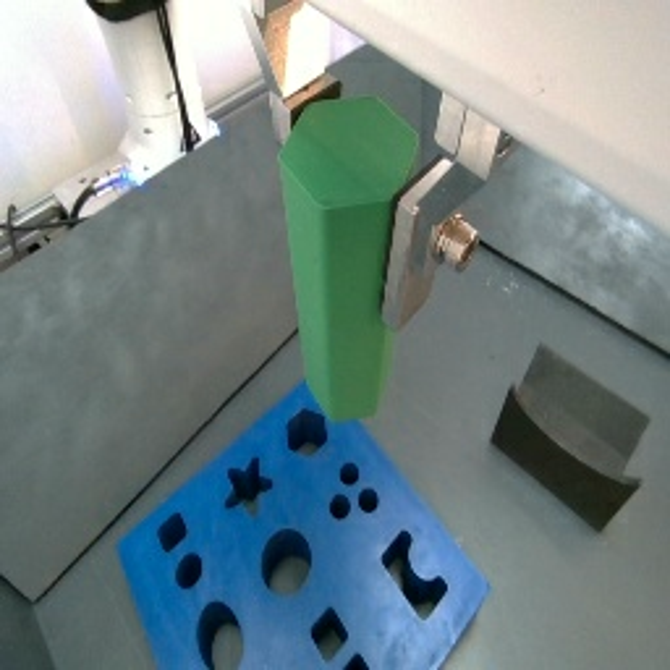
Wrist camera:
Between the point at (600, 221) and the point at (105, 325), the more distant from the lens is the point at (600, 221).
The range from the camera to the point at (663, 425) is 0.46 meters.
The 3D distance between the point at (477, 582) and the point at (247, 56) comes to 0.95 meters.
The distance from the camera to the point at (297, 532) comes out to 0.36 meters.
